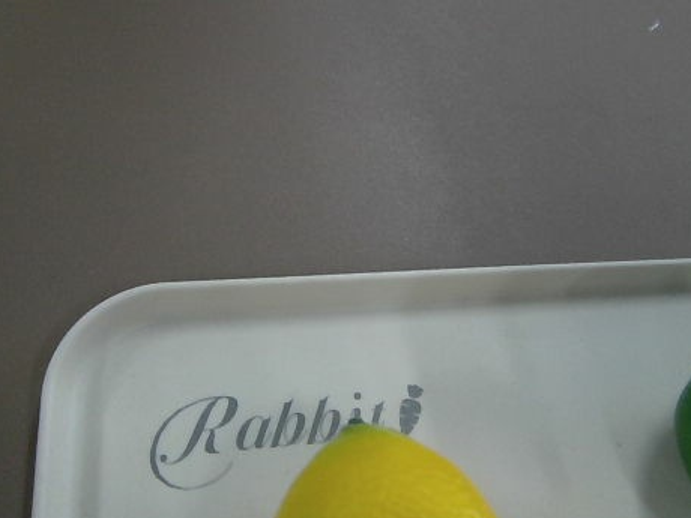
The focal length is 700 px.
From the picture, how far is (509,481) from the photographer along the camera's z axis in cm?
22.7

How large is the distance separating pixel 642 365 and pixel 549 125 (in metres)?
0.110

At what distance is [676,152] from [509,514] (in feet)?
0.589

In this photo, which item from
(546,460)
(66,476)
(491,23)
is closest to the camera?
(66,476)

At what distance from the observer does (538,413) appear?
23.9 cm

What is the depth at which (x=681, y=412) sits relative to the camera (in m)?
0.225

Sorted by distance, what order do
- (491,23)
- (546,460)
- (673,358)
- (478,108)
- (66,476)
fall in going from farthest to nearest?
1. (491,23)
2. (478,108)
3. (673,358)
4. (546,460)
5. (66,476)

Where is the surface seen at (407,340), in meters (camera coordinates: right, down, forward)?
(0.022, 0.028, 0.245)

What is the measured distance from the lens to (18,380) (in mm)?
222

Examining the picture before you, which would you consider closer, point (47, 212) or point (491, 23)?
point (47, 212)

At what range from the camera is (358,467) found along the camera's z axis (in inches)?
6.76

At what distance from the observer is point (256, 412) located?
22.6cm

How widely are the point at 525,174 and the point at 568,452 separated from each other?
11.3 centimetres

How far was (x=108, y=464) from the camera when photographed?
0.699 ft

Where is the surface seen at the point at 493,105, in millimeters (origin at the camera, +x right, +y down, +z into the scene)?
(64, -67, 301)

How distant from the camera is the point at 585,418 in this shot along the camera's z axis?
24.1 cm

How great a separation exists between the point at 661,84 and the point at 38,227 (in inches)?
10.83

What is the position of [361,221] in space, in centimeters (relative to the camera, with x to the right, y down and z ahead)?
(0.6, -1.4, 26.5)

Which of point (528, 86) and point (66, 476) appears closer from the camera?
point (66, 476)

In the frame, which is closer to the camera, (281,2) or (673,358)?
(673,358)

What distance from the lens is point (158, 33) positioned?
29.2 centimetres

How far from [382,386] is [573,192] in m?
0.119

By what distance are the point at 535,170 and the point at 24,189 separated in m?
0.196
